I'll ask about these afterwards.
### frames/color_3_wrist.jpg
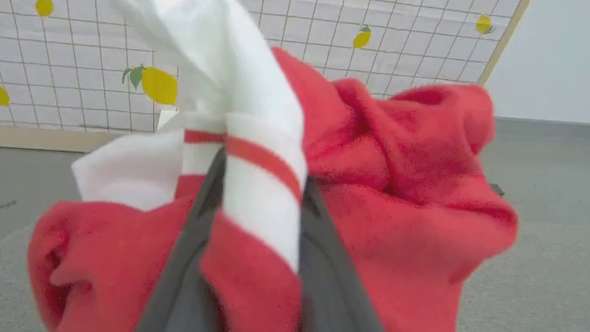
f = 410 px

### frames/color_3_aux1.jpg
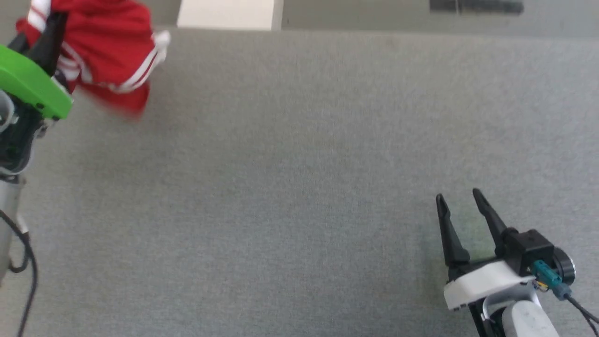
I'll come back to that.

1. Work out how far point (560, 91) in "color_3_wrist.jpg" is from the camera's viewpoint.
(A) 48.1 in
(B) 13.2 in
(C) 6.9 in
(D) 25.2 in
A
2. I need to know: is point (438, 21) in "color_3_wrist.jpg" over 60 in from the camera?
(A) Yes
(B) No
B
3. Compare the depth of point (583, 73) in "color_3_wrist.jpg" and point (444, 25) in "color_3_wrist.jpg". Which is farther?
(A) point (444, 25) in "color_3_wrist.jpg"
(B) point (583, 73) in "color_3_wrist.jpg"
B
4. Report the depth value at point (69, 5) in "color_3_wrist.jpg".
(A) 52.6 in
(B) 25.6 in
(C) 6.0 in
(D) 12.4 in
B
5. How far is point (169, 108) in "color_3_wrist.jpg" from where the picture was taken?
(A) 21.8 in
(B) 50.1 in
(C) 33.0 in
C
